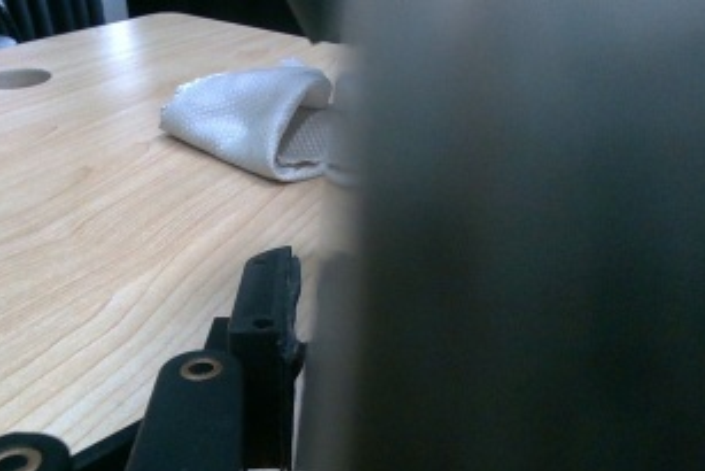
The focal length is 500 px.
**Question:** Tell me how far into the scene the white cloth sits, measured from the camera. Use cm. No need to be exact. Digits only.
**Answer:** 27

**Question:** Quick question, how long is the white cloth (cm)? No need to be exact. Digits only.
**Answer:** 10

